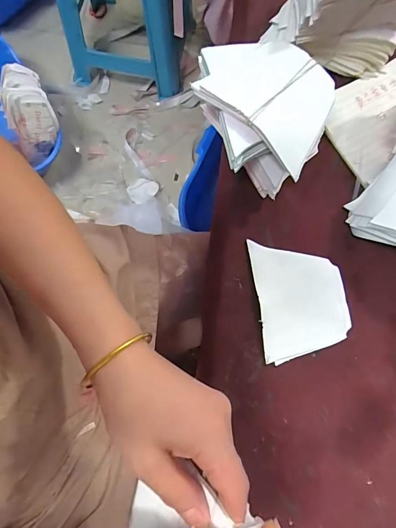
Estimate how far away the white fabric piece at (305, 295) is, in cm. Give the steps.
Opposite edges: (256, 242), (275, 365)
True size ≈ 12.8 cm
Size in the image = √((275 − 256)² + (365 − 242)²) = 124 px
Focal length ≈ 330 px
Distance = focal length × true size ÷ size in the image = 330 × 12.8 ÷ 124 = 34.1 cm
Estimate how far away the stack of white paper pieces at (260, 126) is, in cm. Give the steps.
Opposite edges: (272, 41), (272, 199)
True size ≈ 16.2 cm
Size in the image = 199 − 41 = 158 px
Distance = focal length × true size ÷ size in the image = 330 × 16.2 ÷ 158 = 33.8 cm
